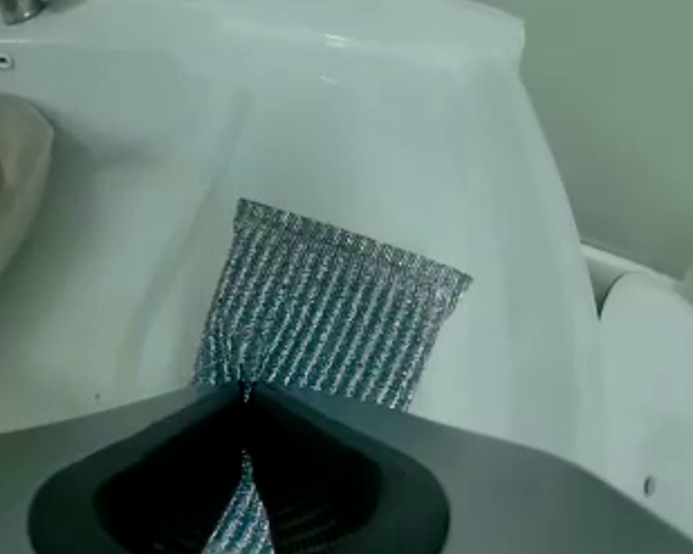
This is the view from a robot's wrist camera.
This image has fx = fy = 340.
From the viewpoint of this photo, the spot at pixel column 261, row 68 is 22.9 cm away.
The spot at pixel column 472, row 263 has a depth from the camera of 16.5 cm.
The spot at pixel column 344, row 355 has a depth from the camera of 12.3 cm.
The 3D distance between the spot at pixel column 534, row 3 and the spot at pixel column 472, row 263 comes to 37.6 cm.
